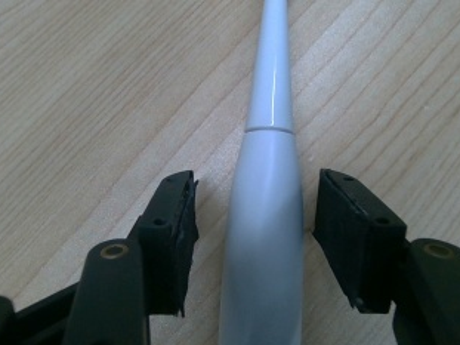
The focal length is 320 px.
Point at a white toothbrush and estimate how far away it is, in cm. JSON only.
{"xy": [264, 215], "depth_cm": 9.5}
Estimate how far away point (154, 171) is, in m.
0.120
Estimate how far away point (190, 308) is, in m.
0.114
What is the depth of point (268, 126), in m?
0.099
